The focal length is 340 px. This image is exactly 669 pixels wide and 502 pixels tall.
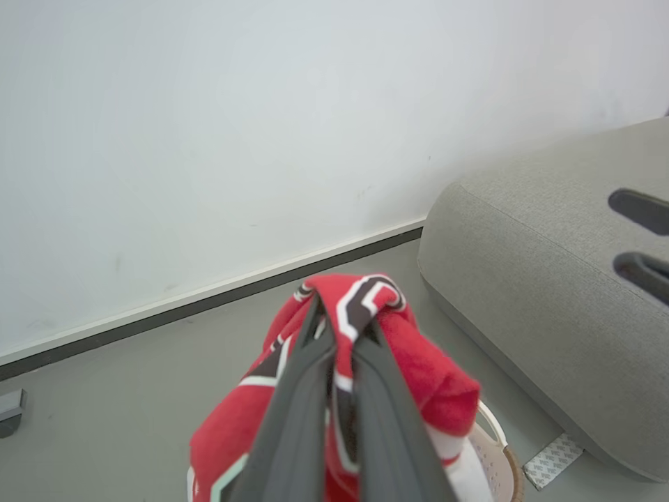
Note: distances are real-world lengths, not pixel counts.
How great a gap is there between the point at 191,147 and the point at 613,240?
698 mm

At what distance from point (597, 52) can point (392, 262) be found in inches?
33.70

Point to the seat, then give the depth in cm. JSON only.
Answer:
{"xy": [581, 279], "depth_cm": 46.9}

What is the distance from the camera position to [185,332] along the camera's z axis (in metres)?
0.78

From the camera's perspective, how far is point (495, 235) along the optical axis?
1.875ft

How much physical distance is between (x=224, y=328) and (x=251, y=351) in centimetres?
10.1

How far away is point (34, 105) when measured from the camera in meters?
0.49

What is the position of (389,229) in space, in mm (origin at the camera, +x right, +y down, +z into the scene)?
(160, -63, 988)

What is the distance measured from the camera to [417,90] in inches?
30.81

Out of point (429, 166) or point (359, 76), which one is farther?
point (429, 166)

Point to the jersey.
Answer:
[435,379]

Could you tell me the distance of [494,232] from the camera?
0.57 m

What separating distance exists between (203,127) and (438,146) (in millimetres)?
587

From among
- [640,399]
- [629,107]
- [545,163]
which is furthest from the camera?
[629,107]

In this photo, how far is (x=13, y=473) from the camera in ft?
1.76

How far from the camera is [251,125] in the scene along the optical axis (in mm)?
656

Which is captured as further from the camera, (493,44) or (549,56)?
(549,56)

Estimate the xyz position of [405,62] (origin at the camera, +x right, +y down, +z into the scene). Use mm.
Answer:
(151, -400, 730)

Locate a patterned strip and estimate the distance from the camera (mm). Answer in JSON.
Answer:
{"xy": [552, 460], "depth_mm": 552}

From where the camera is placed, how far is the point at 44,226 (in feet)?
1.90
